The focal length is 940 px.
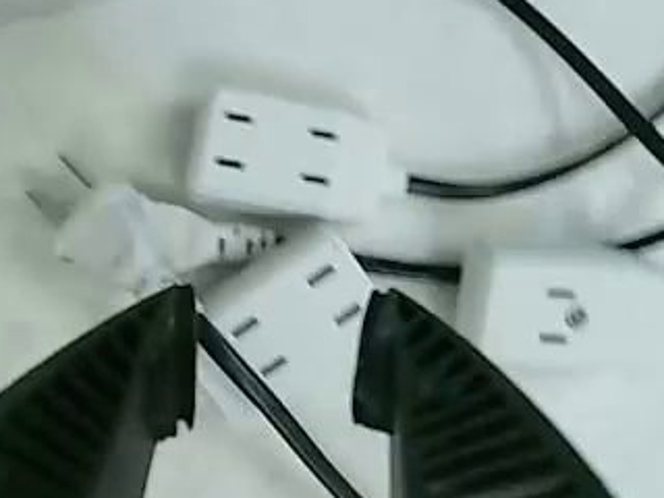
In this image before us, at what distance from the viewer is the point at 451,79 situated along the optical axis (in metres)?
0.265

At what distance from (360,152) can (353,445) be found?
76 millimetres

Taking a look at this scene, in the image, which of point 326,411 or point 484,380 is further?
point 326,411

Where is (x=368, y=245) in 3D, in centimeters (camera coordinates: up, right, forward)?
(0.1, 1.0, 25.6)

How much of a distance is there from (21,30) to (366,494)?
15.2 centimetres

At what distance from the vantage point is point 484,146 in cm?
26.5

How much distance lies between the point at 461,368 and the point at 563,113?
17.1cm

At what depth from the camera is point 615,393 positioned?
0.265 m

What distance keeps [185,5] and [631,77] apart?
127 mm

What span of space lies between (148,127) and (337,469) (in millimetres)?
101

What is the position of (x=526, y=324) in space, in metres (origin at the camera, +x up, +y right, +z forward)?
(-0.018, 0.047, 0.241)

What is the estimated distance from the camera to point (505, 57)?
26.8cm

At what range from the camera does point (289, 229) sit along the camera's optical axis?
0.243 meters

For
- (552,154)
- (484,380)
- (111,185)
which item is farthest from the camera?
(552,154)

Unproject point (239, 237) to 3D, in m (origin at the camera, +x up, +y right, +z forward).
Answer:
(0.003, -0.023, 0.238)

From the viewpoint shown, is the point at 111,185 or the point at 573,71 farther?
the point at 573,71

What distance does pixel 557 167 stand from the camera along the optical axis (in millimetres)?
267

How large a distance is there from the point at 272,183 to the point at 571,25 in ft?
0.339

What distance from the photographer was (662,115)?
27.3 centimetres

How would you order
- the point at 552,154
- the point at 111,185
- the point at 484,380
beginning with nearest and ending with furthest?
the point at 484,380
the point at 111,185
the point at 552,154

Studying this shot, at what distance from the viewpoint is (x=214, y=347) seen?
22.3 cm

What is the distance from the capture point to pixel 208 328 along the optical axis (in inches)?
8.76

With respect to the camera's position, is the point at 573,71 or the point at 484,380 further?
the point at 573,71
